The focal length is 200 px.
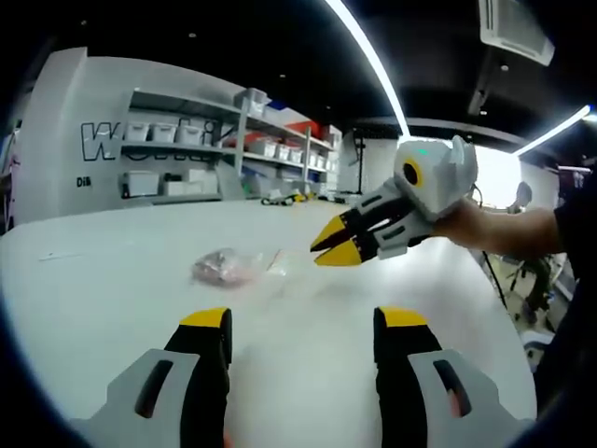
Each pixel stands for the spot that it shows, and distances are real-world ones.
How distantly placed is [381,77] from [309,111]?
75.16 inches

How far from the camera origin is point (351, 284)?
0.252m

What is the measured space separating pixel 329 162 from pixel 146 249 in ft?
14.404

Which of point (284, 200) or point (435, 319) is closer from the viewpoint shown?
point (435, 319)

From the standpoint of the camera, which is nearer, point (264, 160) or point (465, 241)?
point (465, 241)

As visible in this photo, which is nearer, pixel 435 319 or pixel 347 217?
pixel 435 319

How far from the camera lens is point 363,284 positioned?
0.253 metres

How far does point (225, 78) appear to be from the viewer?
226.4cm

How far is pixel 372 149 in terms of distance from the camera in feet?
15.267

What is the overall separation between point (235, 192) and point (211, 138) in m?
1.156

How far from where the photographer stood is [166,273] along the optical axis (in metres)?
0.216

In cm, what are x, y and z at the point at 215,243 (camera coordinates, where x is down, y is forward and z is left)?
(3.5, 37.0, 17.4)

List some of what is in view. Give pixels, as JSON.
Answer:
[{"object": "white bench", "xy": [111, 271]}, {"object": "wall", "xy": [101, 107]}, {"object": "resealable bag", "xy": [228, 268]}]

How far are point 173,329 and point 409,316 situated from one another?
0.176 metres

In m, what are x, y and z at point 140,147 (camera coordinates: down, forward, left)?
(-0.749, 1.319, 1.565)

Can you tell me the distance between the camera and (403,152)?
0.558 feet

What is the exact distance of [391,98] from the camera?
2596mm

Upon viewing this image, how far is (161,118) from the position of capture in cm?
166.2
